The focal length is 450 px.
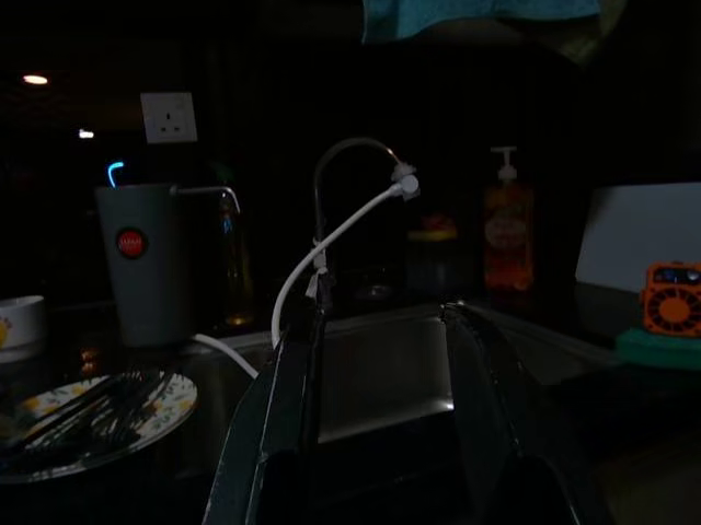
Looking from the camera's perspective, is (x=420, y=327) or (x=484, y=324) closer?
(x=484, y=324)

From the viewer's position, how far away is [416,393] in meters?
0.772

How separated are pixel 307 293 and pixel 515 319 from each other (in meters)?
0.342

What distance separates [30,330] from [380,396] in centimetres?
53.7

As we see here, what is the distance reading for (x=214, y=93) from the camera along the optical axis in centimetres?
75.5

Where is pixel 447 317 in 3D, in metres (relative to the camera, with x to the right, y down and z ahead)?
(0.022, 0.014, 0.102)

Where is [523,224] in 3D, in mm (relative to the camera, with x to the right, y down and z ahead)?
(309, -55, 791)

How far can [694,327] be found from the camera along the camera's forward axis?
19.12 inches

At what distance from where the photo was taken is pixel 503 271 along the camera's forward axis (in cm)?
81.2

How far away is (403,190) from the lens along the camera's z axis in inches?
27.76

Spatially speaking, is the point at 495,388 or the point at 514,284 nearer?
the point at 495,388

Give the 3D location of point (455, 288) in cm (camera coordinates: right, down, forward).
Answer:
(20.2, 6.4, 85.5)

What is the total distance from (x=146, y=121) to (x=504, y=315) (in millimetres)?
666

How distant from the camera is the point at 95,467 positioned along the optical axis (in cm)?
34.1

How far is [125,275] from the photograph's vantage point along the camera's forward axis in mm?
618

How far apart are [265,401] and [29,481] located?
1.188 feet

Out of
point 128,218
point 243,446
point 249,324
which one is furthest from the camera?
point 249,324

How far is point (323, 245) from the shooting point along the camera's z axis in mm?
672

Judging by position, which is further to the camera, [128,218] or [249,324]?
[249,324]

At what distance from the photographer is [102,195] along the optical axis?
604 mm

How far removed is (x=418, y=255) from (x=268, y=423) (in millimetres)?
800

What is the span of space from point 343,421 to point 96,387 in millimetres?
385

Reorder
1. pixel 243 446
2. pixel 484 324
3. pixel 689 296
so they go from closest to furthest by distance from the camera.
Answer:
1. pixel 243 446
2. pixel 484 324
3. pixel 689 296
